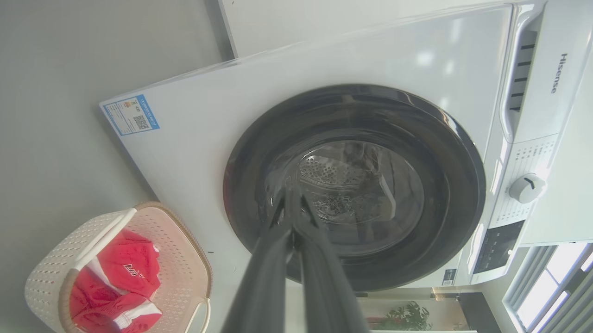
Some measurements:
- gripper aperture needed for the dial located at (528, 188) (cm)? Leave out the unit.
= 5.5
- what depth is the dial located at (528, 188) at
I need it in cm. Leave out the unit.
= 41.1
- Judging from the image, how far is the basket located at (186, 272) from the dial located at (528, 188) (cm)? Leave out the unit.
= 75.3
